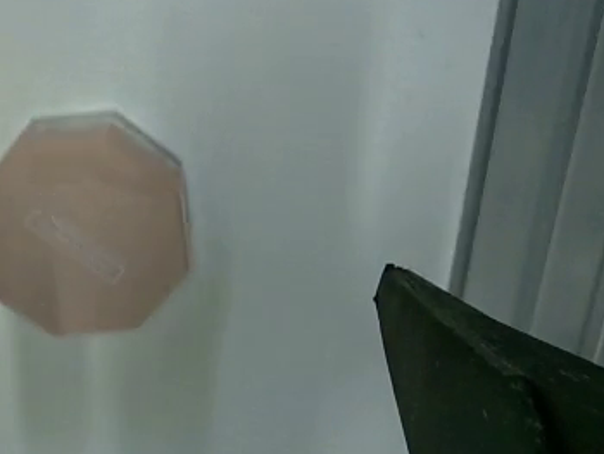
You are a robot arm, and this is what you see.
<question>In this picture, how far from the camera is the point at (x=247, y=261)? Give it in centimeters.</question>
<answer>Maybe 23.3 cm.</answer>
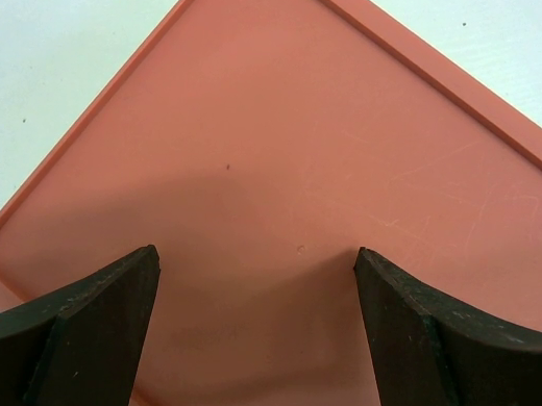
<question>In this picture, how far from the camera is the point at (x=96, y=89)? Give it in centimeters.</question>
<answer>Maybe 30.6 cm.</answer>
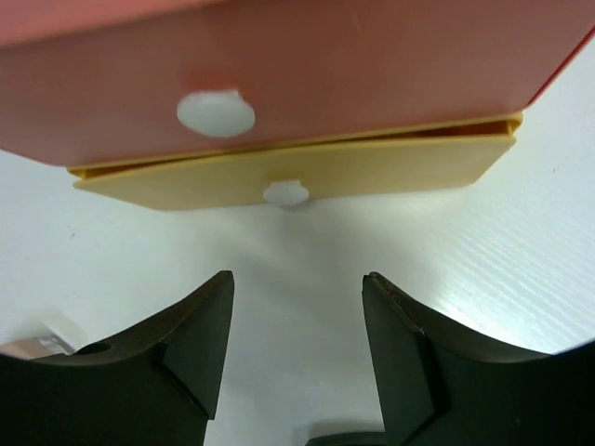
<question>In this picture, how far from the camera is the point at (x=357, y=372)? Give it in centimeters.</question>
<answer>Maybe 19.0 cm.</answer>
